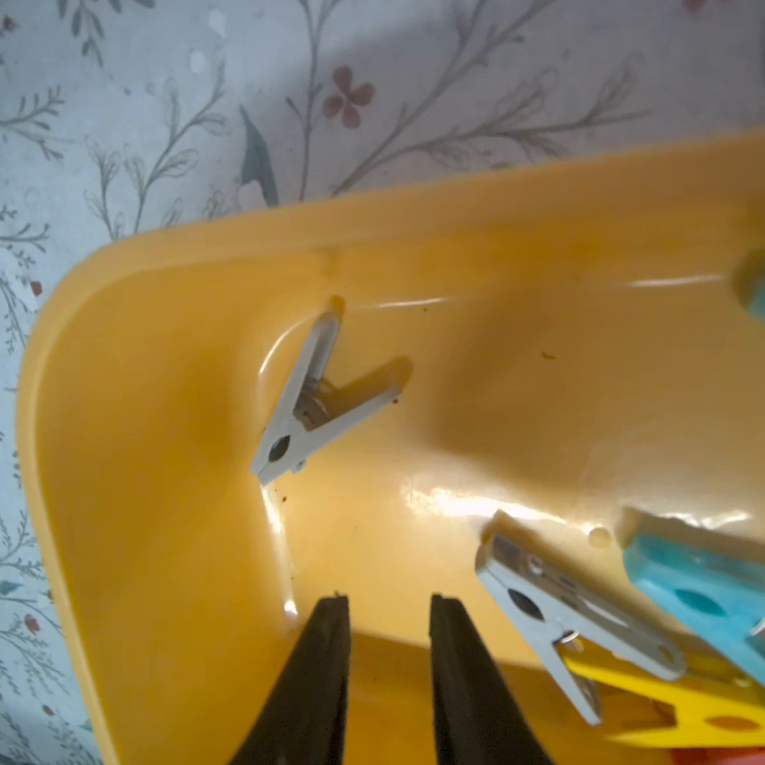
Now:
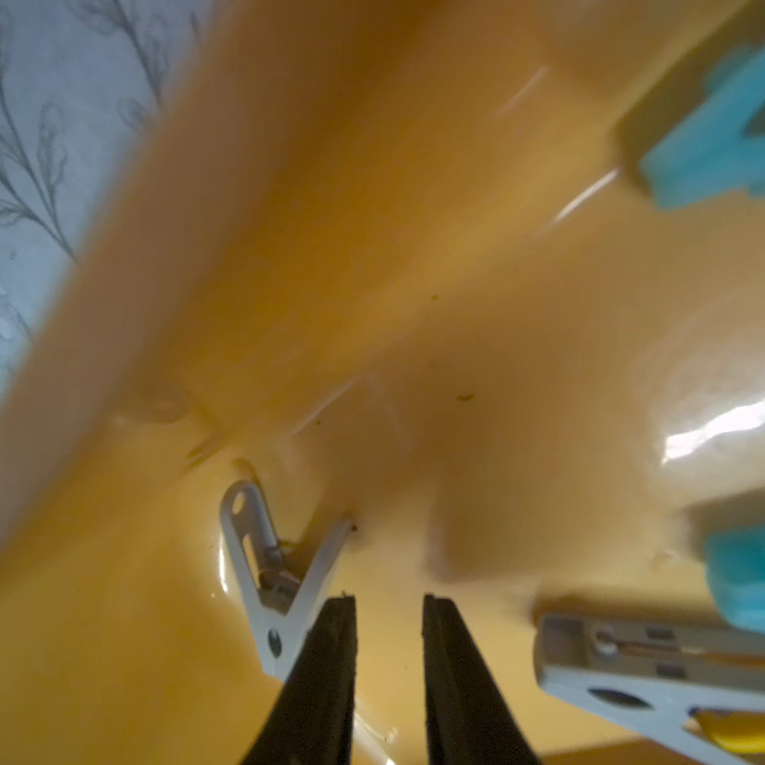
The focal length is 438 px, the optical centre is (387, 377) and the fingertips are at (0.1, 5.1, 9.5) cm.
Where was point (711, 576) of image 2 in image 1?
[629, 554]
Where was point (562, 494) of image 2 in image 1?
[563, 455]
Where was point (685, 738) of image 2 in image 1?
[550, 651]
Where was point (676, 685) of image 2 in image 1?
[569, 611]
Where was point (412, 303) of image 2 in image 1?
[552, 270]
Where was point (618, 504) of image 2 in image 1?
[591, 483]
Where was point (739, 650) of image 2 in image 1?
[610, 615]
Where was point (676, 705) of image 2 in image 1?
[560, 624]
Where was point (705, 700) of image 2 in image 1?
[580, 629]
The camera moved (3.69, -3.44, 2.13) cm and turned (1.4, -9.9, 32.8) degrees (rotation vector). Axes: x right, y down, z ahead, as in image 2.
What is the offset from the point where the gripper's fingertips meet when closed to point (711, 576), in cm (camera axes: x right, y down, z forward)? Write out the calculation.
Same point in image 1: (629, 554)
Lens distortion: small
With the camera's turn undone = (629, 554) rotated by (-1.4, 9.9, -32.8) degrees = (811, 385)
Shift in y = 385 - 576 = -191 px
Pixels from centre = 385 - 377 = 8 px
Depth = (focal length · move down - pixels from centre · move ahead) / shift = (438 · (-3.44) - 8 · 2.13) / (-191) = (-1506.72 - 17.04) / (-191) = -1523.76 / (-191) = 8.0 cm
Right of the camera ≈ 5.9 cm
Down from the camera ≈ 3.4 cm
From the fingertips = (right, down, depth) - fingertips = (5.9, 3.4, 8.0) - (0.1, 5.1, 9.5) = (5.8, -1.7, -1.5) cm
Would closing now pinch that exact spot? no
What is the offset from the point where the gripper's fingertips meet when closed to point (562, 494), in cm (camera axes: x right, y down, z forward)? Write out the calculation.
Same point in image 1: (563, 455)
Lens distortion: small
With the camera's turn undone = (563, 455) rotated by (-1.4, 9.9, -32.8) degrees = (674, 332)
Shift in y = 332 - 494 = -162 px
Pixels from centre = 332 - 377 = -45 px
Depth = (focal length · move down - pixels from centre · move ahead) / shift = (438 · (-3.44) - (-45) · 2.13) / (-162) = (-1506.72 - (-95.85)) / (-162) = -1410.87 / (-162) = 8.7 cm
Right of the camera = (x - centre x) · depth / focal length = (562 - 387) · 8.7 / 438 = 3.5 cm
Down from the camera = (y - centre y) · depth / focal length = (494 - 377) · 8.7 / 438 = 2.3 cm
From the fingertips = (right, down, depth) - fingertips = (3.5, 2.3, 8.7) - (0.1, 5.1, 9.5) = (3.4, -2.8, -0.8) cm
Would closing now pinch that exact spot? no
